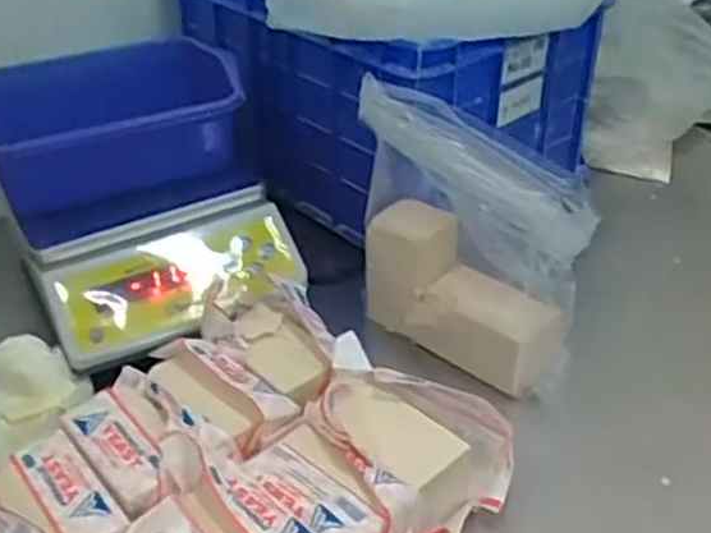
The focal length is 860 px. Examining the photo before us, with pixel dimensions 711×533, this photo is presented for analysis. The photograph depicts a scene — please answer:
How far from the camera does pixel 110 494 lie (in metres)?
0.636

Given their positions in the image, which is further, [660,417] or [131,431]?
[660,417]

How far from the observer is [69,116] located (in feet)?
3.202

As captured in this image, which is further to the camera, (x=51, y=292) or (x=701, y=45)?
(x=701, y=45)

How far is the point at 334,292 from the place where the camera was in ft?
3.080

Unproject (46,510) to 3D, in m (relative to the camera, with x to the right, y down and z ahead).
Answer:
(-0.223, 0.176, 0.621)

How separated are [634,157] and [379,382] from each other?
0.637 meters

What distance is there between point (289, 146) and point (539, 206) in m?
0.405

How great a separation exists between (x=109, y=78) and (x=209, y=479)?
1.821 ft

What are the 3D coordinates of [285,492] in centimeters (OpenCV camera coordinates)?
(-5.1, 16.4, 62.8)

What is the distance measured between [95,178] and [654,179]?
739mm

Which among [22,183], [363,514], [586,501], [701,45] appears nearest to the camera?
[363,514]

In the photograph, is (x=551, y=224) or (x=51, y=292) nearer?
(x=551, y=224)

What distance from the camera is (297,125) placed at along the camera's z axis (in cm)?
101.1

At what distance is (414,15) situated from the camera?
1.111 m

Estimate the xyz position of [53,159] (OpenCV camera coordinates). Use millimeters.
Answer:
(-306, -109, 863)

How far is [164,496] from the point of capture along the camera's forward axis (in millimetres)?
649

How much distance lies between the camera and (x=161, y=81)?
96.6 cm

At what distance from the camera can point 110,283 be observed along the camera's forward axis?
84.5 cm

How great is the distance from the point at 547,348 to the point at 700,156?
0.558 metres

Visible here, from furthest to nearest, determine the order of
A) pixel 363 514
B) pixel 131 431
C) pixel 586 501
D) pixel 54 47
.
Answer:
pixel 54 47 → pixel 586 501 → pixel 131 431 → pixel 363 514

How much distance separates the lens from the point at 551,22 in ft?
3.464

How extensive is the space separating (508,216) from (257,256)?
0.881 ft
